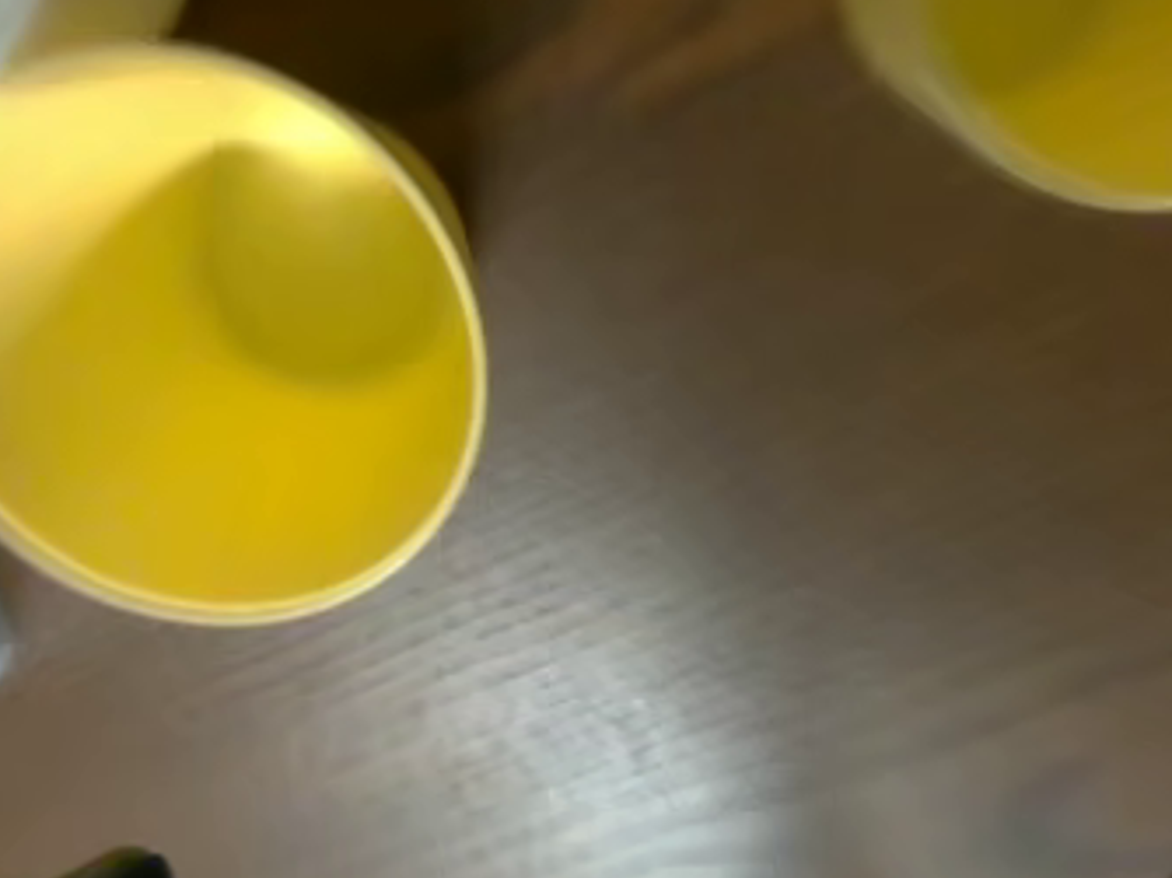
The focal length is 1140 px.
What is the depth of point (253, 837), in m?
0.273
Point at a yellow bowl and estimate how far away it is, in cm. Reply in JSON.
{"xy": [176, 323], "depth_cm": 21.2}
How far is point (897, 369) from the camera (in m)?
0.238
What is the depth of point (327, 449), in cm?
21.4
